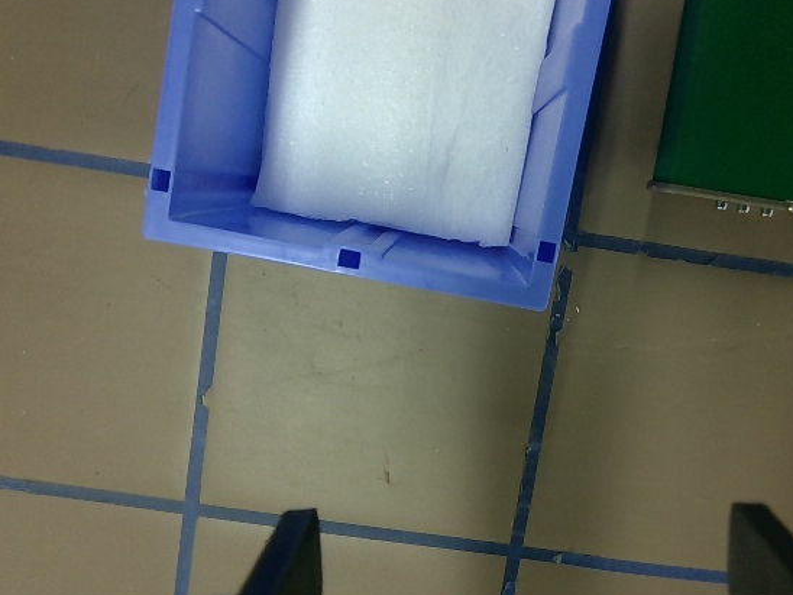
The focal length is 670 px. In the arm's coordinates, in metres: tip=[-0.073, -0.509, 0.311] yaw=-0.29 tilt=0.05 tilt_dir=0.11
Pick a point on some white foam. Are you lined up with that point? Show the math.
White foam: pixel (410, 39)
Going straight down, the gripper lands at: (468, 321)
Error right in the image ≈ -0.034 m
Error up in the image ≈ 0.184 m
Image right, in the arm's axes = (cos(yaw), sin(yaw)) = (cos(-0.29), sin(-0.29)) = (0.958, -0.286)
Image up, in the arm's axes = (-sin(yaw), cos(yaw)) = (0.286, 0.958)
Move = error right × image right + error up × image up = -0.034 × (0.958, -0.286) + 0.184 × (0.286, 0.958) = (0.020, 0.186) m
Target = tip + move = (-0.073, -0.509) + (0.020, 0.186) = (-0.053, -0.323) m
Length of the move = √(0.020² + 0.186²) = 0.187 m
Lined up (within 0.02 m)? 0.187 ≥ 0.02, so no
